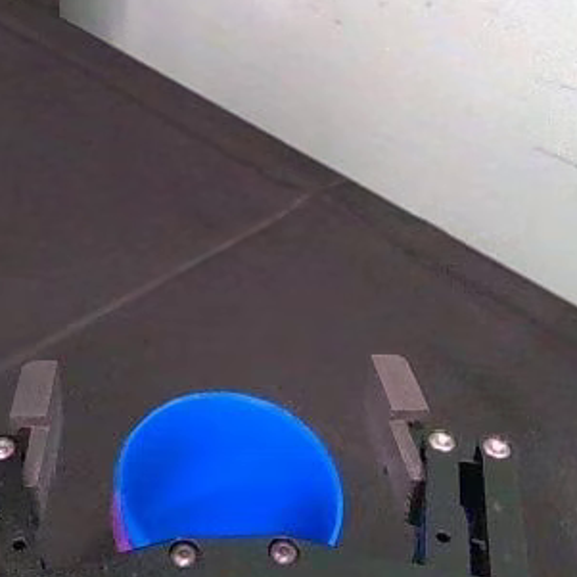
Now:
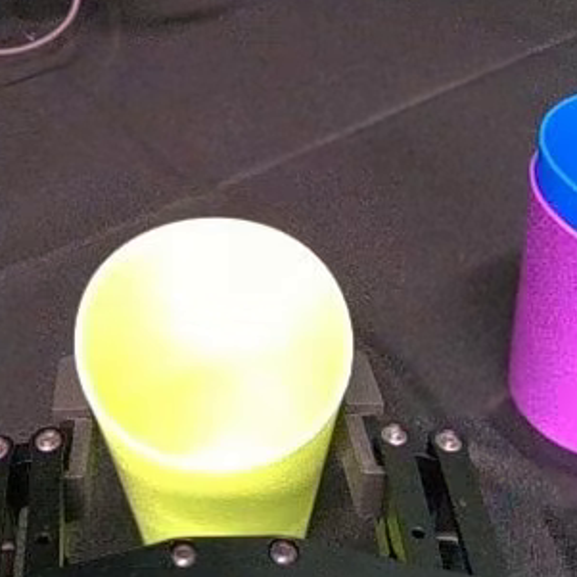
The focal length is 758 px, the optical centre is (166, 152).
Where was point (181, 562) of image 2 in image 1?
on the gripper
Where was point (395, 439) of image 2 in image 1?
on the gripper
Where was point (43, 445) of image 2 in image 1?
on the gripper
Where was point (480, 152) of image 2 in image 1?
[153, 371]
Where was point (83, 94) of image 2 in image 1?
out of view
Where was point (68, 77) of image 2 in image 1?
out of view
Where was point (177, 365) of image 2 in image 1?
out of view
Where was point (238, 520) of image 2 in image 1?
out of view
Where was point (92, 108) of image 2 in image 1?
out of view
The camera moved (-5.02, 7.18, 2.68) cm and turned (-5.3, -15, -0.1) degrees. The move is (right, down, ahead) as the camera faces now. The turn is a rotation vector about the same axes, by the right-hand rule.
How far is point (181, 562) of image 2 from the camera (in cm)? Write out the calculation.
In image 1: it moves with the camera, so can't triangulate
Depth ≈ 11.7 cm
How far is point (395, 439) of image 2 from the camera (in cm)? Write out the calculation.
In image 1: it moves with the camera, so can't triangulate
Depth ≈ 15.7 cm
